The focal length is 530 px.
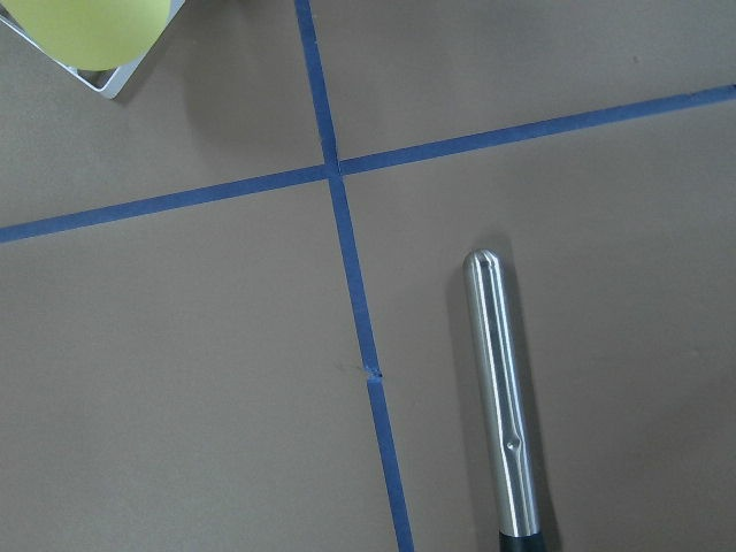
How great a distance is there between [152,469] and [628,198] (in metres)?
0.357

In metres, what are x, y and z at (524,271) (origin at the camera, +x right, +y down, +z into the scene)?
(0.101, -0.005, 0.346)

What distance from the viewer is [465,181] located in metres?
0.347

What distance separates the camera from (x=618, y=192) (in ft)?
1.131

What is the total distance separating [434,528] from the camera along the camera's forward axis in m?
0.346

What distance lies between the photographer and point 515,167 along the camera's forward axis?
13.65 inches

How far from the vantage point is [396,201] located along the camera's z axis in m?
0.348

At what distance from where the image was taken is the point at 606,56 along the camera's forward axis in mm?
346

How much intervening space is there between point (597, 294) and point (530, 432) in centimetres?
9.9

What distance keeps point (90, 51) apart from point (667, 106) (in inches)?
13.39

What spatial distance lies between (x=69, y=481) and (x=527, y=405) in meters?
0.304

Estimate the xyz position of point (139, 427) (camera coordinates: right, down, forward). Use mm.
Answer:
(-150, 97, 351)

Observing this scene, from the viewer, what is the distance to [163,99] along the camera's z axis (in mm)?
352

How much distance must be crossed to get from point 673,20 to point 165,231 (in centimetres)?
35.9

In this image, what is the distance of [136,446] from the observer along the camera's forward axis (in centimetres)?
35.1

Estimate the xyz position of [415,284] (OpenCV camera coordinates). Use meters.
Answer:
(0.031, 0.004, 0.348)

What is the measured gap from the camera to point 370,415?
34.8cm

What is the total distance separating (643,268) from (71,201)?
1.233ft
